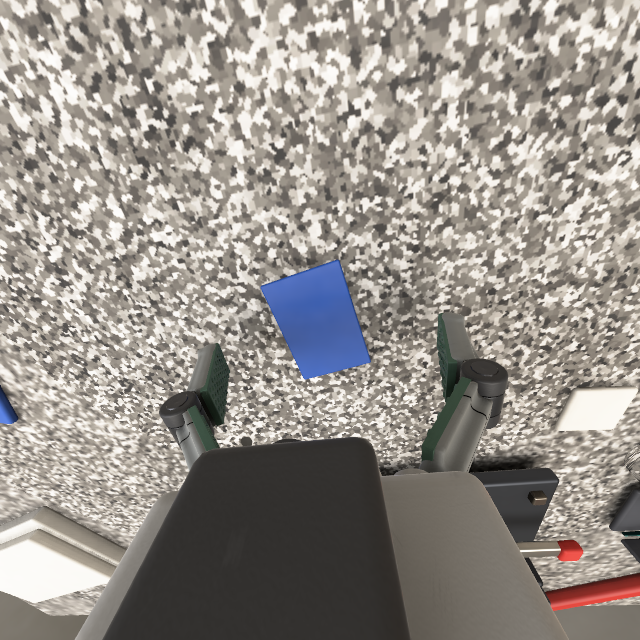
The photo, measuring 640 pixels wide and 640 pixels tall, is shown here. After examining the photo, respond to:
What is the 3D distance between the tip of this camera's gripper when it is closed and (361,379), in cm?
7.2

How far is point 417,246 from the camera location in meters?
0.16

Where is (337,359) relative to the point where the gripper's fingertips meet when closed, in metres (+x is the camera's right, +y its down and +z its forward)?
(0.010, 0.017, 0.040)

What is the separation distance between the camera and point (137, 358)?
20.7cm

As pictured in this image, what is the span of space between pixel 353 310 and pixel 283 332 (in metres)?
0.06

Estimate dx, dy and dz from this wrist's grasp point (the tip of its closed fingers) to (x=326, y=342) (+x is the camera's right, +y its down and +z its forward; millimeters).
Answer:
(1, 2, 34)

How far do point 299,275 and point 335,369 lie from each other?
0.09 metres

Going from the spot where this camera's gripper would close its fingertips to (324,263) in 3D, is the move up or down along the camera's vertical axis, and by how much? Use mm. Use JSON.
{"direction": "up", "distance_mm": 55}

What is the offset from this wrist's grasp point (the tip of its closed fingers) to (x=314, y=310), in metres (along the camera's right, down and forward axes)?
(-0.008, -0.023, 0.022)

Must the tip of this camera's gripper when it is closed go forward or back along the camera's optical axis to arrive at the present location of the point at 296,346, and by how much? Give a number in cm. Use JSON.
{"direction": "forward", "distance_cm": 3.6}

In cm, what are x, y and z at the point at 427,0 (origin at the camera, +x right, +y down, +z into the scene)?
(5.0, -14.9, 11.2)

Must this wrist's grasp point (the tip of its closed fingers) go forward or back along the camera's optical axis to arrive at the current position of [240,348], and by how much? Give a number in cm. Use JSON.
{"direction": "forward", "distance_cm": 4.2}

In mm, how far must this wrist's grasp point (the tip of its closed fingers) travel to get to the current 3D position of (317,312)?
32

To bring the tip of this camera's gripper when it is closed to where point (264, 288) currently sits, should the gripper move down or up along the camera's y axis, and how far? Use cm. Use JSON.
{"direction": "up", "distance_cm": 3.9}

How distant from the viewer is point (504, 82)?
0.405ft

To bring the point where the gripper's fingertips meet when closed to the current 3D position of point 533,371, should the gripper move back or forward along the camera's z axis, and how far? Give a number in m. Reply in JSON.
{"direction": "forward", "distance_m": 0.044}

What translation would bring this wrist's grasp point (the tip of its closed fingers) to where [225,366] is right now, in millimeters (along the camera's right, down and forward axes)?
(-67, 15, 3)

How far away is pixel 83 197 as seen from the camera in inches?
6.01

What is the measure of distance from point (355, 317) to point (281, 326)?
57mm

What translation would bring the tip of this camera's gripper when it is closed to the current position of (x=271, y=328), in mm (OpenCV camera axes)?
(-43, -9, 33)
